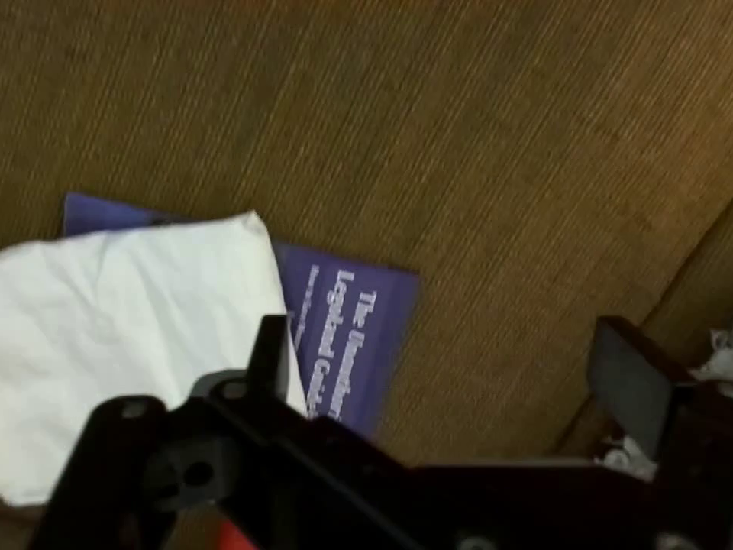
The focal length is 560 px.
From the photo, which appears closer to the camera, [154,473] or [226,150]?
[154,473]

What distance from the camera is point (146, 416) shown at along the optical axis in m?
0.102

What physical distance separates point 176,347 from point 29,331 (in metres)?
0.089

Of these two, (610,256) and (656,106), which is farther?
(610,256)

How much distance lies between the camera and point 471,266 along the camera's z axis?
367mm

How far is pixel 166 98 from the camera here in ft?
1.092

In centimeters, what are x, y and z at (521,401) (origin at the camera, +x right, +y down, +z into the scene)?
(10.8, 8.8, 39.8)

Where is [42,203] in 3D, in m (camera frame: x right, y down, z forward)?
(-0.211, -0.046, 0.351)

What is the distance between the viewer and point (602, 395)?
15.7 cm

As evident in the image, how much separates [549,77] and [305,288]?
0.194m

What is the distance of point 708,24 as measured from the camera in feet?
1.104

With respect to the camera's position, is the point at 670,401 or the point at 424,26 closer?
the point at 670,401

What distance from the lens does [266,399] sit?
113 mm

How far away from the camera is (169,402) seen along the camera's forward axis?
1.166 ft

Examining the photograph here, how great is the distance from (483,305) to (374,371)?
85 mm

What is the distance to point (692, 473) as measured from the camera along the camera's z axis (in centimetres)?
8.8

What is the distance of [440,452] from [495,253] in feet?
0.489

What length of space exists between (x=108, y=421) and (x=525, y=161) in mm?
303

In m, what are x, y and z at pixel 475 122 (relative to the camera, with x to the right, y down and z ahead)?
(0.065, -0.091, 0.341)

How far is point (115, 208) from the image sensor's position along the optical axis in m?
0.349

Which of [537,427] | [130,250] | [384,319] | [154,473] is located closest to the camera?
[154,473]

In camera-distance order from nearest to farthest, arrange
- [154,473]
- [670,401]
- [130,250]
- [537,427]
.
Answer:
[154,473]
[670,401]
[130,250]
[537,427]

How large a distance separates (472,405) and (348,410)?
0.283 ft
